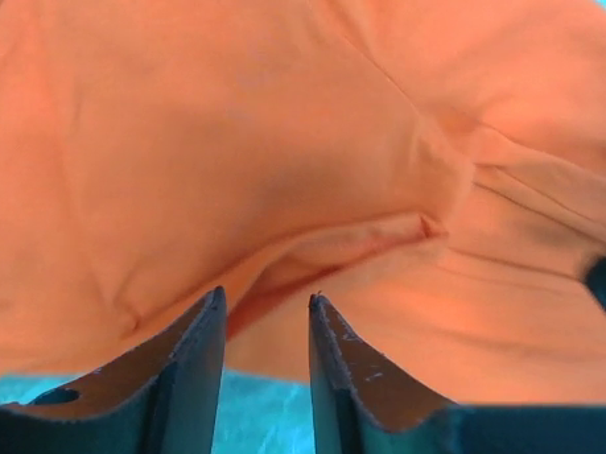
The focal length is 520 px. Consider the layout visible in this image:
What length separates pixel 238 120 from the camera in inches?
8.48

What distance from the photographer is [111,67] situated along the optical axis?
19.2 centimetres

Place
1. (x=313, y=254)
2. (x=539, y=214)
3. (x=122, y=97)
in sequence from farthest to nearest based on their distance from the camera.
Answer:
(x=539, y=214), (x=313, y=254), (x=122, y=97)

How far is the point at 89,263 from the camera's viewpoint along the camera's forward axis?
0.682 ft

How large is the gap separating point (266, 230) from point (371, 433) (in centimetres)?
19.2

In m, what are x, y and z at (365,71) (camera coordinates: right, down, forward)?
(0.027, -0.068, 0.230)

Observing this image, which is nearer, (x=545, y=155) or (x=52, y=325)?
(x=52, y=325)

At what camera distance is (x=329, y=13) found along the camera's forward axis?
0.217 m

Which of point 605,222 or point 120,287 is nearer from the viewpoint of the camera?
point 120,287

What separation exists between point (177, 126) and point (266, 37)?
5.1cm

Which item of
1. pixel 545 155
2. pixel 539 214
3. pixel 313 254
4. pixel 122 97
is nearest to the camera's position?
pixel 122 97

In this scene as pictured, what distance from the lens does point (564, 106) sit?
278mm

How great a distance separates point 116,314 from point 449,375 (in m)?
0.193

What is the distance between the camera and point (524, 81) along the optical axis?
10.39 inches

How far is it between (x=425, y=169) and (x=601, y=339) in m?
0.196

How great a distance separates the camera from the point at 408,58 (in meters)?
0.237

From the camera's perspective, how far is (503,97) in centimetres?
26.2

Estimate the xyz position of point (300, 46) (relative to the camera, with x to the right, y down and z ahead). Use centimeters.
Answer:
(-0.1, -7.5, 21.7)

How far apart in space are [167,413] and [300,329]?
0.601 ft

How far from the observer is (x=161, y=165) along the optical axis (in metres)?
0.209

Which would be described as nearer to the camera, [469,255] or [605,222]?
[469,255]

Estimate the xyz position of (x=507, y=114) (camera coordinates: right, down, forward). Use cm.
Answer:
(10.3, -5.7, 26.5)
